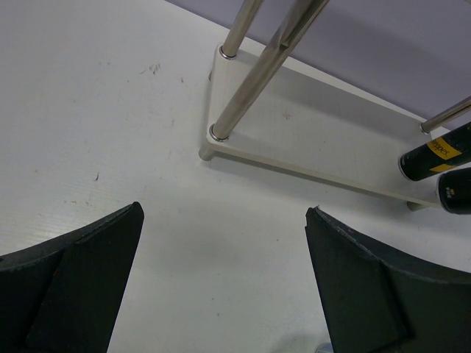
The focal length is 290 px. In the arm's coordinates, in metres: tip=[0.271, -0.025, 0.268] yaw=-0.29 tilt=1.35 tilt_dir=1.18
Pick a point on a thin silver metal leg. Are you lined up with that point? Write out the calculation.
Thin silver metal leg: pixel (305, 10)
Where the gripper would land if it went straight down: (149, 273)
Gap right in the picture: about 0.058 m
Gap up in the picture: about 0.171 m
Picture right, in the arm's axes = (cos(yaw), sin(yaw)) = (cos(-0.29), sin(-0.29)) = (0.958, -0.286)
Picture up, in the arm's axes = (-sin(yaw), cos(yaw)) = (0.286, 0.958)
Move = gap right * picture right + gap up * picture up = 0.058 * (0.958, -0.286) + 0.171 * (0.286, 0.958) = (0.104, 0.147) m
Goal = tip + move = (0.271, -0.025) + (0.104, 0.147) = (0.375, 0.122) m
Distance to move = sqrt(0.104^2 + 0.147^2) = 0.180 m
Lined up (within 0.02 m)? 0.180 >= 0.02, so no
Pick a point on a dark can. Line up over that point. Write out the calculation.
Dark can: pixel (453, 187)
Where the gripper would land if it went straight down: (149, 273)
Gap right in the picture: about 0.306 m
Gap up in the picture: about 0.090 m
Picture right, in the arm's axes = (cos(yaw), sin(yaw)) = (cos(-0.29), sin(-0.29)) = (0.958, -0.286)
Picture up, in the arm's axes = (-sin(yaw), cos(yaw)) = (0.286, 0.958)
Move = gap right * picture right + gap up * picture up = 0.306 * (0.958, -0.286) + 0.090 * (0.286, 0.958) = (0.319, -0.001) m
Goal = tip + move = (0.271, -0.025) + (0.319, -0.001) = (0.590, -0.026) m
Distance to move = sqrt(0.319^2 + (-0.001)^2) = 0.319 m
Lined up before moving (within 0.02 m)? 0.319 >= 0.02, so no
